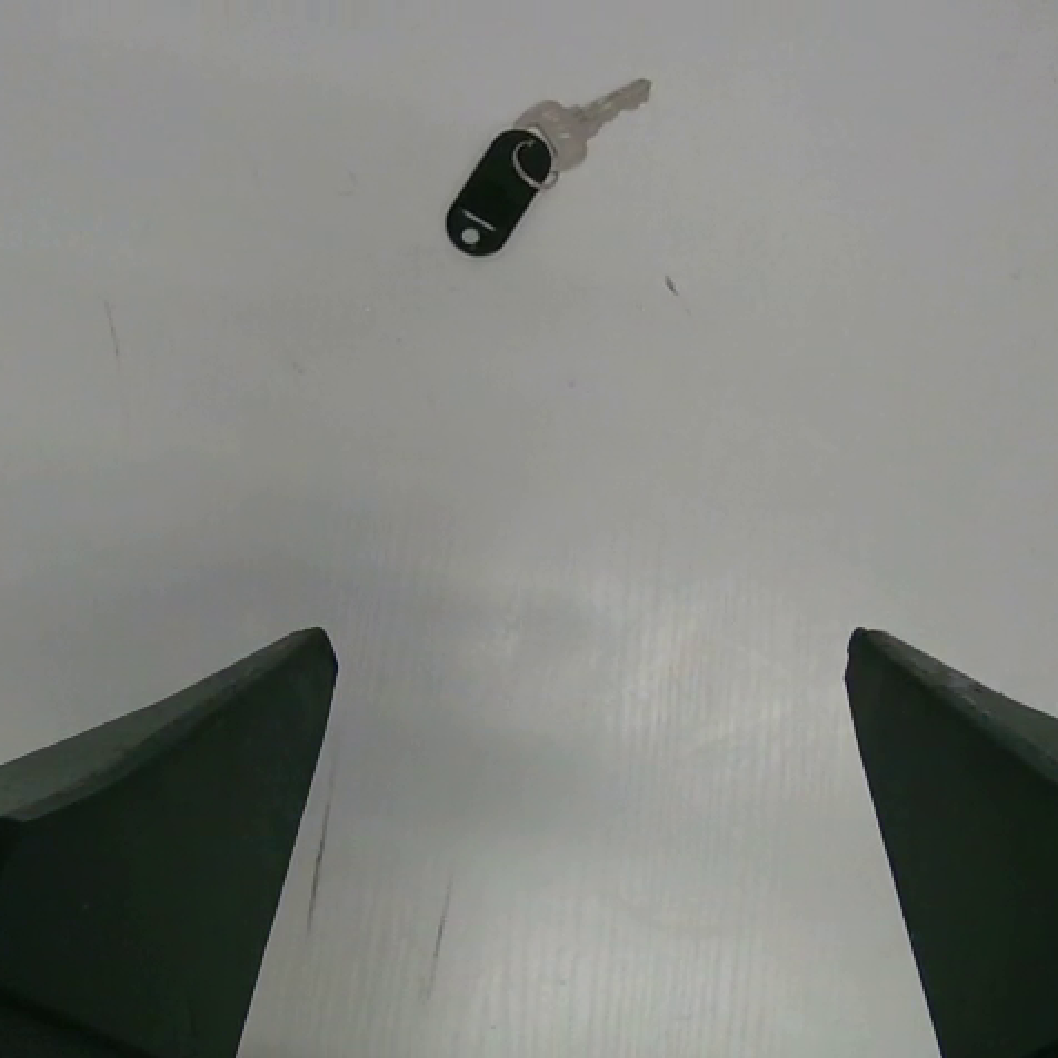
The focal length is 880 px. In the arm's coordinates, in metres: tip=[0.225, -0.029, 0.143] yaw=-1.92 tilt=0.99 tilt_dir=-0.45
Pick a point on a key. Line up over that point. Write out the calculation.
Key: pixel (559, 123)
Where the gripper would land: (528, 639)
Gap right in the image: about 0.009 m
Gap up in the image: about 0.177 m
Image right, in the arm's axes = (cos(yaw), sin(yaw)) = (cos(-1.92), sin(-1.92)) = (-0.342, -0.940)
Image up, in the arm's axes = (-sin(yaw), cos(yaw)) = (0.940, -0.342)
Move = gap right * image right + gap up * image up = 0.009 * (-0.342, -0.940) + 0.177 * (0.940, -0.342) = (0.163, -0.069) m
Goal = tip + move = (0.225, -0.029) + (0.163, -0.069) = (0.388, -0.098) m
Distance to move = sqrt(0.163^2 + (-0.069)^2) = 0.177 m
Lined up to begin with (within 0.02 m)? 0.177 >= 0.02, so no
